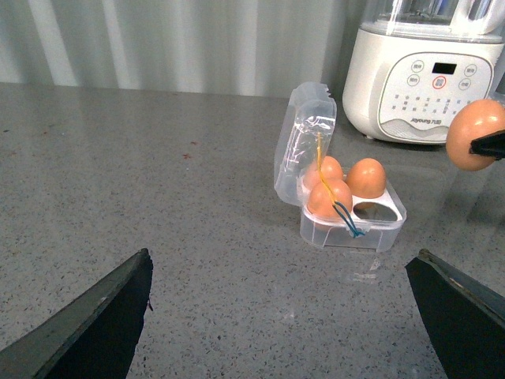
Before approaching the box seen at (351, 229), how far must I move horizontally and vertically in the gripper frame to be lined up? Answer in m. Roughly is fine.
0.08 m right / 0.10 m down
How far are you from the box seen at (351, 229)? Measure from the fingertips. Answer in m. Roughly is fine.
0.20 m
